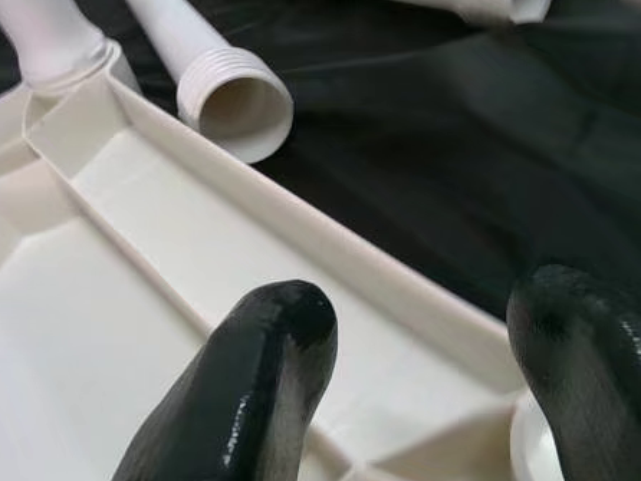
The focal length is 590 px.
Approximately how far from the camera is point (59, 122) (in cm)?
30.0

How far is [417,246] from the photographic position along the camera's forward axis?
0.773 ft

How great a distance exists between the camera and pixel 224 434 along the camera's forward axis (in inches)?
2.41

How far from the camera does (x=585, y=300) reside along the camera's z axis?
76mm

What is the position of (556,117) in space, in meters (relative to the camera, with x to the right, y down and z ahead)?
(0.113, -0.059, 0.270)

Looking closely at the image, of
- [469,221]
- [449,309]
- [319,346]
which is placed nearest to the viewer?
[319,346]

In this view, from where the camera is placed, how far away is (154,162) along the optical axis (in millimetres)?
296

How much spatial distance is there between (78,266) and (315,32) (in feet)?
0.73

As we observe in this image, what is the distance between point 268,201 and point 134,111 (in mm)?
114

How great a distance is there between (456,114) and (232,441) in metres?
0.26

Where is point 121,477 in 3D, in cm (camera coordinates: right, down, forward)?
(-2.0, 2.5, 6.2)

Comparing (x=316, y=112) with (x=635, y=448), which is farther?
(x=316, y=112)

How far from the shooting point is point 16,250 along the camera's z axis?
0.29 metres

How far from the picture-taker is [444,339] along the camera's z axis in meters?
0.18

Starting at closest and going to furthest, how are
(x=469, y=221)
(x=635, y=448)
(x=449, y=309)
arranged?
(x=635, y=448)
(x=449, y=309)
(x=469, y=221)

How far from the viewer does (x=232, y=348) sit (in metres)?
0.07

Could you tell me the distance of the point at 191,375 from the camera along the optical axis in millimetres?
70

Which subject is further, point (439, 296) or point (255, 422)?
point (439, 296)

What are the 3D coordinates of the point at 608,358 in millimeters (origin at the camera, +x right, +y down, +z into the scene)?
(34, 14, 66)

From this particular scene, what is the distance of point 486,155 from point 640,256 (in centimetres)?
8.5

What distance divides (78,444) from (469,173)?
0.19m

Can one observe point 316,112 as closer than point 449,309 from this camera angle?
No

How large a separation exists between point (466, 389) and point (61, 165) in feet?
0.76
